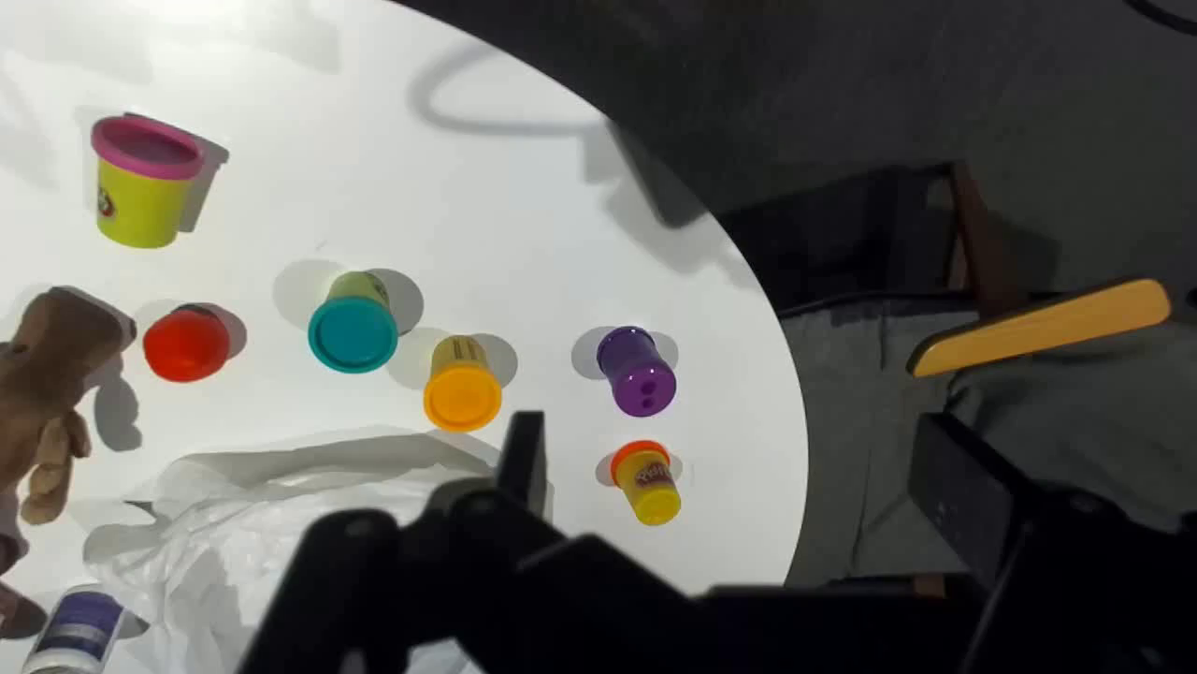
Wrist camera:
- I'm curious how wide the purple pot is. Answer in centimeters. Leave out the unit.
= 3.9
